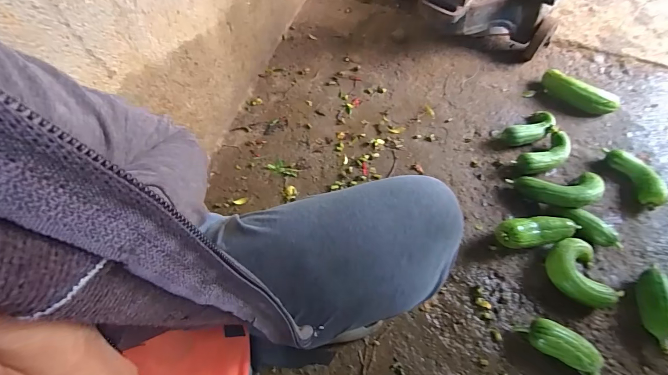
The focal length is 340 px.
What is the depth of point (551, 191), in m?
0.779
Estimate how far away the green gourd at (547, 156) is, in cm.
87.4
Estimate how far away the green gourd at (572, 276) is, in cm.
72.3
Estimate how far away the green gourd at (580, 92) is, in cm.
97.2
